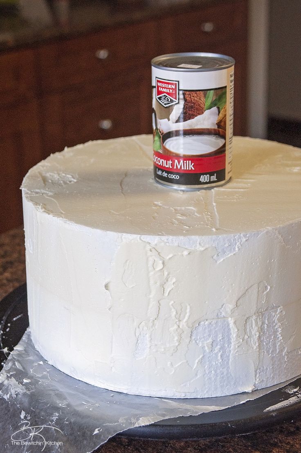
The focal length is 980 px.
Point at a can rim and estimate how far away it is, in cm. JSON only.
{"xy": [192, 54], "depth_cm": 89.7}
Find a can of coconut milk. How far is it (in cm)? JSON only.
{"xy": [192, 118], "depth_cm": 83.6}
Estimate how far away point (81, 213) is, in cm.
83.0
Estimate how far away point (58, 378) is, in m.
0.865
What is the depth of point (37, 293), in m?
0.873
